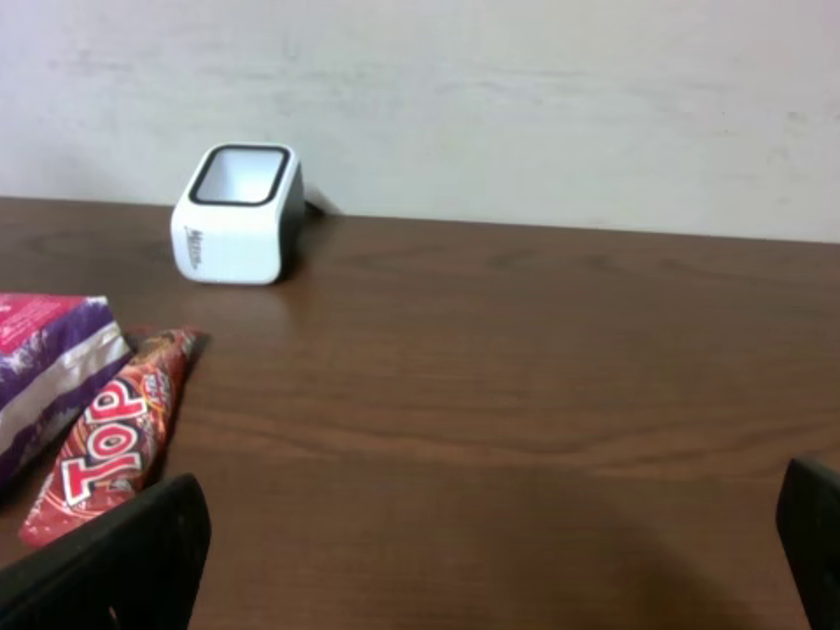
- the white barcode scanner how wide
A rough figure will do. Say it as you would aloud.
- eighty-eight millimetres
